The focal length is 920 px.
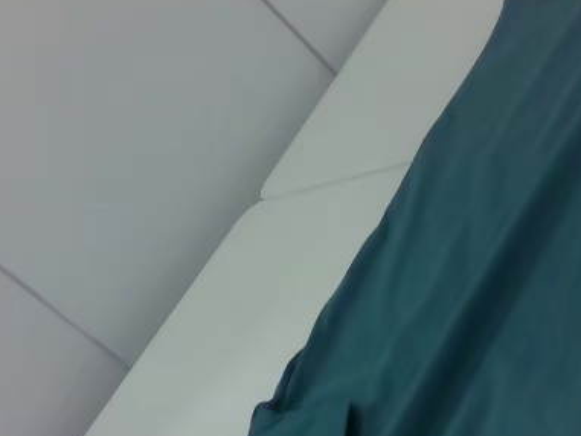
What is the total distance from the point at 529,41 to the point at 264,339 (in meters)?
0.290

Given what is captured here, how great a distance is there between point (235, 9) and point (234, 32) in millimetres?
23

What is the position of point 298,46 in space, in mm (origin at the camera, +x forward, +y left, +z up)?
(1001, -8, 182)

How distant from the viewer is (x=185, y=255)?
947 millimetres

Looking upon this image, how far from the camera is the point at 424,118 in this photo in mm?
748

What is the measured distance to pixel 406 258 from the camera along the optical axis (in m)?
0.604

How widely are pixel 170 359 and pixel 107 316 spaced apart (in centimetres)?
12.6

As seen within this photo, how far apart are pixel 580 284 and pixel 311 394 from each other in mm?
186

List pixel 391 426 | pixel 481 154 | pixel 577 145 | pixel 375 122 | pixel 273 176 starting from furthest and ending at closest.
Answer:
1. pixel 273 176
2. pixel 375 122
3. pixel 481 154
4. pixel 577 145
5. pixel 391 426

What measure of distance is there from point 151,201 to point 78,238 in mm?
84

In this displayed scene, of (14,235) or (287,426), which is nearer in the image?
(287,426)

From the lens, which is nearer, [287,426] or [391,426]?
[391,426]

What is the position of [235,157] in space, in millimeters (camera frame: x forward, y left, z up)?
(970, 58, 63)

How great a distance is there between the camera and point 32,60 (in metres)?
0.875

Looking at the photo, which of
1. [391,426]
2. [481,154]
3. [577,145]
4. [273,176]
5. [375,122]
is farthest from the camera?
[273,176]

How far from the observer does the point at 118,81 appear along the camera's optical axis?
91.3cm

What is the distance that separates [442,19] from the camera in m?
0.869

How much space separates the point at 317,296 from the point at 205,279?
23.5cm

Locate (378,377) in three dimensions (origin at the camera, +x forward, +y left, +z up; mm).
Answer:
(529, -51, -92)

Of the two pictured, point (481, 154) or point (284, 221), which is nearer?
point (481, 154)

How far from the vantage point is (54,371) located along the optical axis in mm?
886

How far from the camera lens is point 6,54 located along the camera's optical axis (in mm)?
864

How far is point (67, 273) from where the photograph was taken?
0.893 meters
